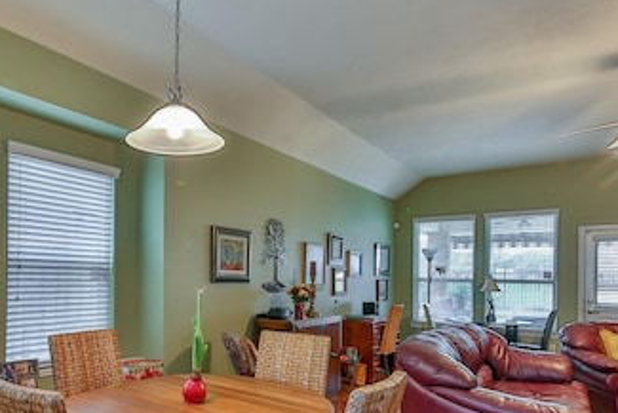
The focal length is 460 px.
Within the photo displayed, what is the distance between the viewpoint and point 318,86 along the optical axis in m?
4.42

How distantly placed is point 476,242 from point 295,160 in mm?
3674

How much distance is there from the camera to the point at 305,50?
3735 millimetres

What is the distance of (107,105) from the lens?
3.19 m

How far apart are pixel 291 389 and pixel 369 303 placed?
494cm

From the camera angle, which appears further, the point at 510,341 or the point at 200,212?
the point at 510,341

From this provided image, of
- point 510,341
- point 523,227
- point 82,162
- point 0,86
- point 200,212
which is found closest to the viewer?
point 0,86

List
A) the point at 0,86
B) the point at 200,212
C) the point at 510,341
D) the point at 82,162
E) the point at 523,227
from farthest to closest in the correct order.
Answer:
the point at 523,227 > the point at 510,341 > the point at 200,212 > the point at 82,162 > the point at 0,86

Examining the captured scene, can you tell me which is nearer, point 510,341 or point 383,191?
point 510,341

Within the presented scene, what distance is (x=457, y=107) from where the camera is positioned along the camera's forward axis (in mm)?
5231

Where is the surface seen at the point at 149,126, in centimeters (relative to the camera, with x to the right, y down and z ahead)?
(-74, -36, 206)

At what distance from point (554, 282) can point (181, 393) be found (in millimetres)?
6613

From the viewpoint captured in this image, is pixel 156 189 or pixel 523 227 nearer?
pixel 156 189

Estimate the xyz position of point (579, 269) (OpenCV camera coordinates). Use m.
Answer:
(3.45, 0.96, 7.28)

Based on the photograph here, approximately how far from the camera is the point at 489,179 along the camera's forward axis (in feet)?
26.1

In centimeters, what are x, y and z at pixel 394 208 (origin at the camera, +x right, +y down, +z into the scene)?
(129, 12, 851)

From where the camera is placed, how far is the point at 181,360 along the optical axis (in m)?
3.60

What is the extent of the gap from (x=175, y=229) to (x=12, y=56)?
1.70 metres

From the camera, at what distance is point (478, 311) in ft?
25.5

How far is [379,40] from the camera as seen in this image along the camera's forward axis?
3703 mm

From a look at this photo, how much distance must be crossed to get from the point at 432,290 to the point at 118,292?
227 inches

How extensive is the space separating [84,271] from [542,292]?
6.50 m

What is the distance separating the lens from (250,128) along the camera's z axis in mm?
4624
